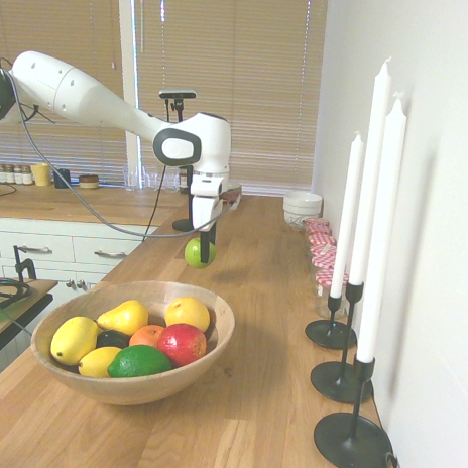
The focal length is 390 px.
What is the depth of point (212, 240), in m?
1.025
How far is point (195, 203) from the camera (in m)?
0.871
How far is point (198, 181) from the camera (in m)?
0.893
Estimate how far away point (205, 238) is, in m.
0.944
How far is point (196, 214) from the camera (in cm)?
87.4
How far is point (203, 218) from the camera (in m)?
0.874
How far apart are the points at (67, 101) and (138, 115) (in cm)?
17.4
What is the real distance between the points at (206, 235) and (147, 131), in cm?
29.8
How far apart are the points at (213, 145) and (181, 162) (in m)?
0.082
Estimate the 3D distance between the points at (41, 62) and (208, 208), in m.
0.447
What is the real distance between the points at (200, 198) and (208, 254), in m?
0.157
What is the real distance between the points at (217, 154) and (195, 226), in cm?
17.0
